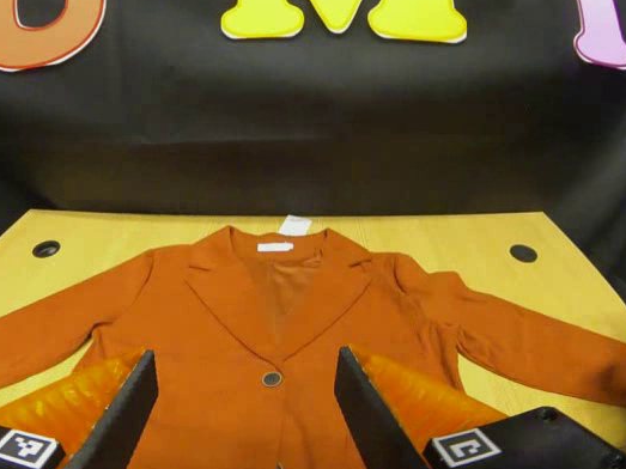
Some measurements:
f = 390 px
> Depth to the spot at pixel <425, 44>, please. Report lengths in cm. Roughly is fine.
It's 44 cm away.
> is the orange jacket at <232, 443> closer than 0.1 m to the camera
No.
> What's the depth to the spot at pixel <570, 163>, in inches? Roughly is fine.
Estimated at 23 in.
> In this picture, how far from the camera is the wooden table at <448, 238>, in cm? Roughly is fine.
62 cm from the camera.
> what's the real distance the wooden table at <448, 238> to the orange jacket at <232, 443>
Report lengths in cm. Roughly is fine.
48 cm or so.
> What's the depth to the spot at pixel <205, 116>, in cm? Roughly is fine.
49 cm, roughly.
